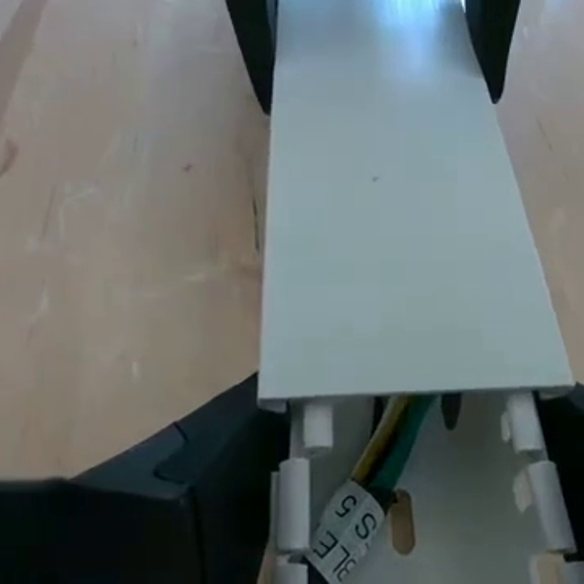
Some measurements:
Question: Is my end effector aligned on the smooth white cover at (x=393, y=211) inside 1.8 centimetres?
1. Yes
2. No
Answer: 2

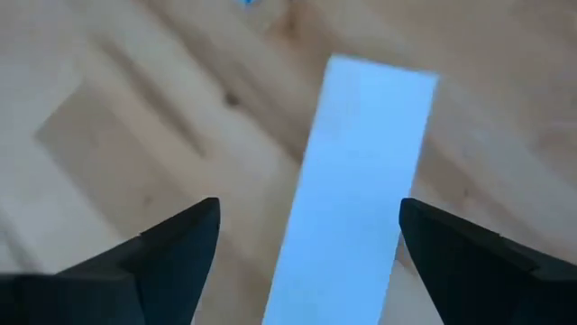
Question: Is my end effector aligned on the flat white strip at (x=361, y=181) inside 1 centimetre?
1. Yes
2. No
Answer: 2

